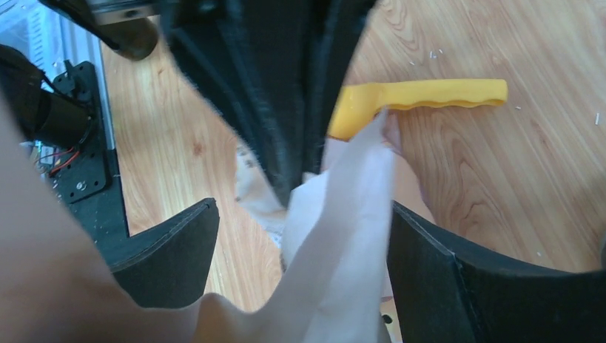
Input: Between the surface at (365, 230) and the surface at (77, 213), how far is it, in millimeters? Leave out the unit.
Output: 447
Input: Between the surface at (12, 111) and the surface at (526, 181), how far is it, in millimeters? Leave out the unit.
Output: 496
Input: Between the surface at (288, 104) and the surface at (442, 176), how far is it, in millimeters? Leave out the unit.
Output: 249
